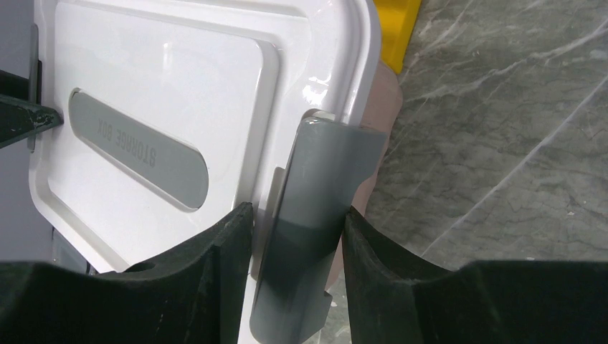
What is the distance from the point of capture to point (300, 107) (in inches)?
4.75

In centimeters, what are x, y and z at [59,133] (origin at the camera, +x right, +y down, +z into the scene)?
(-20.0, -3.0, 24.6)

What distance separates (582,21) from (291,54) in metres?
0.192

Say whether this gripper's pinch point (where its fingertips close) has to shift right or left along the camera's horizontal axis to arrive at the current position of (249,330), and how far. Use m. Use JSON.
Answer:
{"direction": "left", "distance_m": 0.022}

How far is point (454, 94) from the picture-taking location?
0.757ft

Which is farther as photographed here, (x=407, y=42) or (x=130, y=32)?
(x=407, y=42)

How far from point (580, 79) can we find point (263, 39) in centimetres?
19.8

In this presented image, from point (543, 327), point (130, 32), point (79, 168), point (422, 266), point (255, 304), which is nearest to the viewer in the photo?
point (543, 327)

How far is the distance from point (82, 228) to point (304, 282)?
199 mm

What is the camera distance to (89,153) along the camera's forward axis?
220 millimetres

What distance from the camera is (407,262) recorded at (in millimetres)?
77

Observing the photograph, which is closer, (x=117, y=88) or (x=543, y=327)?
(x=543, y=327)

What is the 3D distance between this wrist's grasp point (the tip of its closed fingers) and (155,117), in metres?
0.096

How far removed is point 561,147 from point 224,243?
8.65 inches

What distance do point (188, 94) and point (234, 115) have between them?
0.034 metres

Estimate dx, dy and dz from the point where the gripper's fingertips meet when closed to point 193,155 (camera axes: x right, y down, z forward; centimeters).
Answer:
(-5.3, -2.7, 0.8)

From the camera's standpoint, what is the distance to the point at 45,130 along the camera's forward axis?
0.785 ft

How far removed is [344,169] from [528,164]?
0.540ft

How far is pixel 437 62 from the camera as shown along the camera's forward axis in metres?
0.235

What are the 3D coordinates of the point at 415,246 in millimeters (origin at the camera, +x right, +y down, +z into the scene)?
(87, 62, 255)

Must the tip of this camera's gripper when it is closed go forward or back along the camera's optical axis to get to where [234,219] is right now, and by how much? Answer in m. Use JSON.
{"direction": "back", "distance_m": 0.032}

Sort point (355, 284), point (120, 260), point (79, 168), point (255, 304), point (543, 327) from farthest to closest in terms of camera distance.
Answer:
point (79, 168) > point (120, 260) > point (255, 304) > point (355, 284) > point (543, 327)

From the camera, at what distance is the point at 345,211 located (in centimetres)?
12.6

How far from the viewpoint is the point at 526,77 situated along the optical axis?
0.206 m

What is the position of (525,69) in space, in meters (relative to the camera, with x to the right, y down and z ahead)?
(0.145, -0.068, 0.206)

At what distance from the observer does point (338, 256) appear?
154 mm

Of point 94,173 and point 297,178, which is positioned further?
point 94,173
